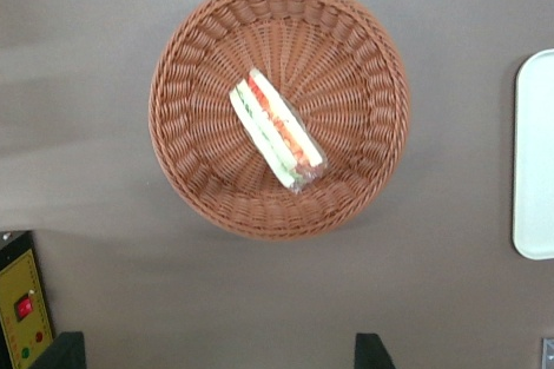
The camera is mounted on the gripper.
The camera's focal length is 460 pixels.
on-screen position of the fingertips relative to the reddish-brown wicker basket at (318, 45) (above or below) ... below
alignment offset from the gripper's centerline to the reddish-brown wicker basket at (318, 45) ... right: 8.5 centimetres; up: 16.1 centimetres
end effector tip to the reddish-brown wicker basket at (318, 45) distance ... 43.5 centimetres
